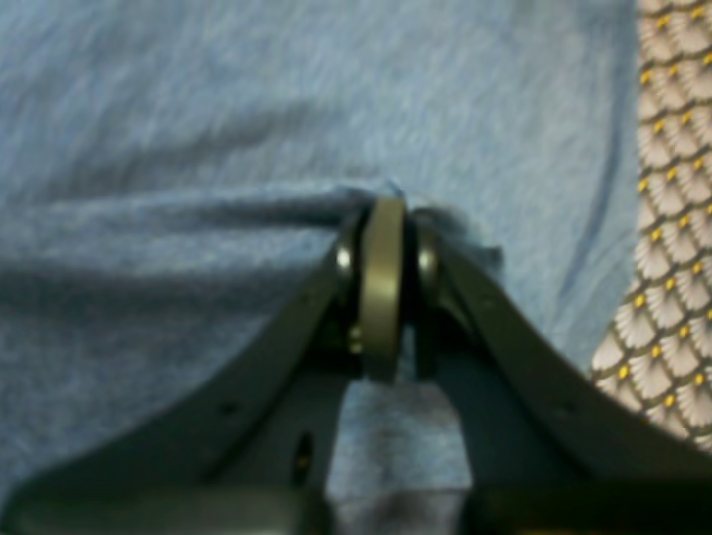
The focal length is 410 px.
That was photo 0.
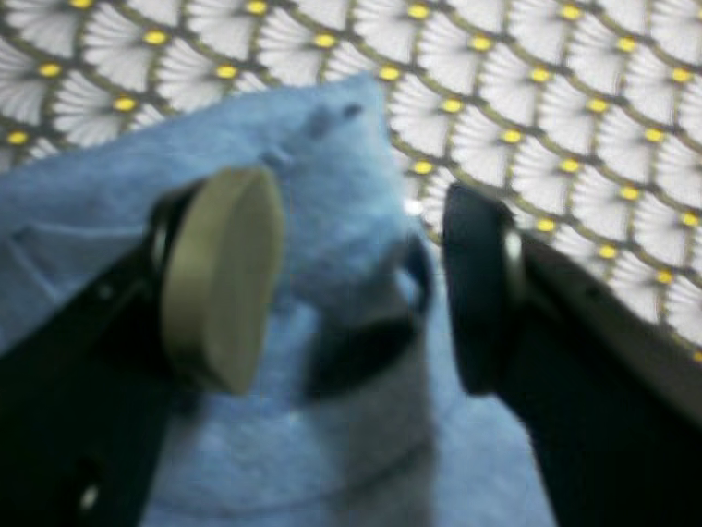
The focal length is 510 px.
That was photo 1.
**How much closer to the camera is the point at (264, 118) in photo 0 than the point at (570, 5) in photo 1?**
48 mm

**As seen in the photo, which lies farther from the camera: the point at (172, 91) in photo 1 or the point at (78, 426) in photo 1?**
the point at (172, 91) in photo 1

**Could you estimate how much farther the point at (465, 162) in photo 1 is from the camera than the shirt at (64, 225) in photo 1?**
35 mm

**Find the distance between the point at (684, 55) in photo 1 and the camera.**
201 mm

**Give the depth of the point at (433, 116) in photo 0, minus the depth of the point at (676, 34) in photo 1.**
-35 mm

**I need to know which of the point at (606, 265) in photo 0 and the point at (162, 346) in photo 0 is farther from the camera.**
the point at (606, 265) in photo 0

